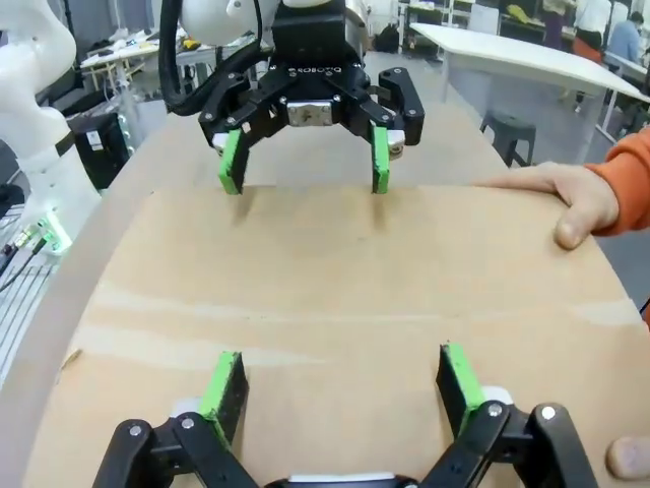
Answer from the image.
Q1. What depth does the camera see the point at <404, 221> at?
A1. ~23.5 centimetres

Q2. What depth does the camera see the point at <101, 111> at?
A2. ~175.3 centimetres

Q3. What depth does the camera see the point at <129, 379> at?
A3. ~16.0 centimetres

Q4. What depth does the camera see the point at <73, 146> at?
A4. ~51.5 centimetres

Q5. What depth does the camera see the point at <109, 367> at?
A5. ~16.4 centimetres

